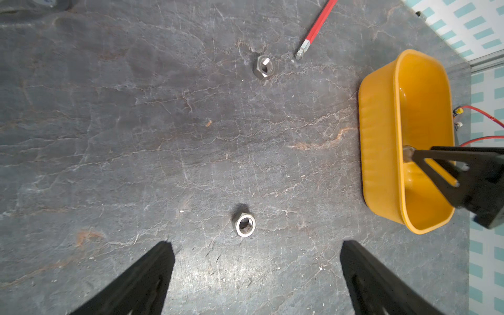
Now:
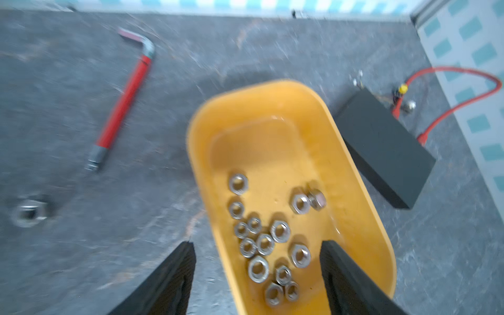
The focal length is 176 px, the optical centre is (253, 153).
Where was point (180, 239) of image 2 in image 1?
[333, 140]
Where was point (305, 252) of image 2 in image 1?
hidden
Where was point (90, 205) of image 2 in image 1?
[290, 83]
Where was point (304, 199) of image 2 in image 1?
hidden
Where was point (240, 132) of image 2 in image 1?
hidden
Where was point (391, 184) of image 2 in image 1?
hidden
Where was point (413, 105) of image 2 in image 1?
[460, 125]
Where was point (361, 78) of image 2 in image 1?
hidden
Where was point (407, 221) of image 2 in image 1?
hidden
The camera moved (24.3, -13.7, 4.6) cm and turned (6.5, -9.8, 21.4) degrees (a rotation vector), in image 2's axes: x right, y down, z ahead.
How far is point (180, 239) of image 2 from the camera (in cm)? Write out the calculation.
Same point in image 1: (333, 140)
Lens distortion: small
Without the rotation = (333, 140) rotated by (-6.5, 9.8, -21.4) degrees = (363, 123)
Parallax in x = 363 - 180 = 183 px
Pixels from centre = 363 - 253 = 110 px
Depth = (focal length · move right - pixels from centre · move ahead) / parallax = (176 · 24.3 - 110 · 4.6) / 183 = (4276.8 - 506) / 183 = 3770.8 / 183 = 20.6 cm
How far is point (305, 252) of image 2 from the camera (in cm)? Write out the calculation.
Same point in image 1: hidden, so can't triangulate
Depth by eye ≈ 22.4 cm
